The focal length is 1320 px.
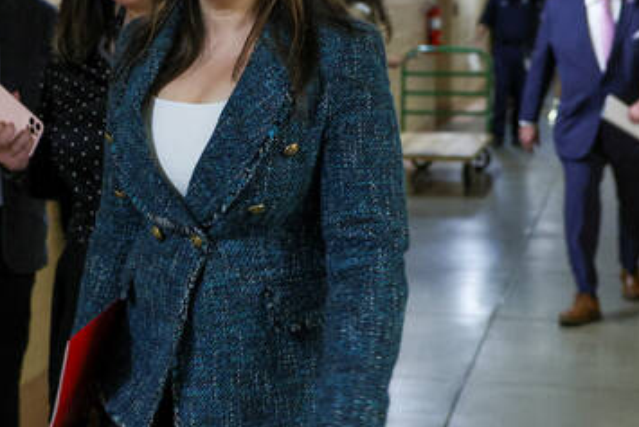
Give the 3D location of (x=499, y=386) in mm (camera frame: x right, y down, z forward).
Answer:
(701, 673, 5150)

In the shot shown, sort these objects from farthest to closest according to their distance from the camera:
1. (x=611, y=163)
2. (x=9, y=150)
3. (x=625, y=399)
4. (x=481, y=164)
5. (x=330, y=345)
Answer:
(x=481, y=164)
(x=611, y=163)
(x=625, y=399)
(x=9, y=150)
(x=330, y=345)

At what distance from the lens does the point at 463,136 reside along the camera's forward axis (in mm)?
10864

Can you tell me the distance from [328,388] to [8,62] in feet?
6.29

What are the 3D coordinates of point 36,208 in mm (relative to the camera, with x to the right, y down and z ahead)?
(-724, -14, 3360)

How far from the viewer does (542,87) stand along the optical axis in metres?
6.78

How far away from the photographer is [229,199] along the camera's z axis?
177 centimetres

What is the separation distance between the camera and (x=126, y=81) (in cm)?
195

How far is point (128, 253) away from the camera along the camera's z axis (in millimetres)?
1921

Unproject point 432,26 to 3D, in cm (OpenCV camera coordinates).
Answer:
(124, -205, 1444)

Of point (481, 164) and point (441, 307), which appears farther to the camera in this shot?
point (481, 164)

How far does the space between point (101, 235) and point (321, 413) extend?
18.2 inches

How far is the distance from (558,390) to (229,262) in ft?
11.5

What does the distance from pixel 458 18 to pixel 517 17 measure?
167 inches

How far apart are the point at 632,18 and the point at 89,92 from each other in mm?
3939

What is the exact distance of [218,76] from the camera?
1885 millimetres

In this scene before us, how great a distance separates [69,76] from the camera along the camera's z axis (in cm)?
266

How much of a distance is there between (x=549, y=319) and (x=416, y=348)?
31.4 inches

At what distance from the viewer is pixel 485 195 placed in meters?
9.87

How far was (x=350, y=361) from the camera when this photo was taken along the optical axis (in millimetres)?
1724

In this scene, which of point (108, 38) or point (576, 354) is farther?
point (576, 354)

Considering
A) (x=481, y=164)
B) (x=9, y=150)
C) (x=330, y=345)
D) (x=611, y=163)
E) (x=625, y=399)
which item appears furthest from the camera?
(x=481, y=164)

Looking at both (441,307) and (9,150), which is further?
(441,307)
